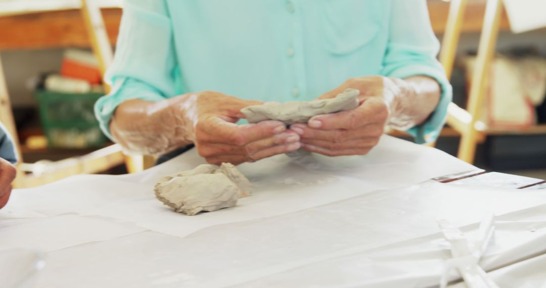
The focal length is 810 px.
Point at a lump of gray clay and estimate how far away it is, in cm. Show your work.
Location: (302, 108)
Edges: (245, 117), (357, 101)
Size in the image = √((357 − 245)² + (117 − 101)²) = 113 px
Actual size ≈ 14.9 cm
Depth = focal length × actual size ÷ size in the image = 810 × 14.9 ÷ 113 = 106.8 cm
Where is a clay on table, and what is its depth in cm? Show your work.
Location: (203, 188)
Edges: (155, 193), (250, 184)
Size in the image = √((250 − 155)² + (193 − 184)²) = 95 px
Actual size ≈ 11.6 cm
Depth = focal length × actual size ÷ size in the image = 810 × 11.6 ÷ 95 = 98.9 cm
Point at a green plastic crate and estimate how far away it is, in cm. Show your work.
Location: (70, 119)
Edges: (35, 93), (103, 145)
Size in the image = √((103 − 35)² + (145 − 93)²) = 86 px
Actual size ≈ 24.3 cm
Depth = focal length × actual size ÷ size in the image = 810 × 24.3 ÷ 86 = 228.9 cm
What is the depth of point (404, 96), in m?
1.227
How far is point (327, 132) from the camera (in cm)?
108.8
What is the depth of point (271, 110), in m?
1.058
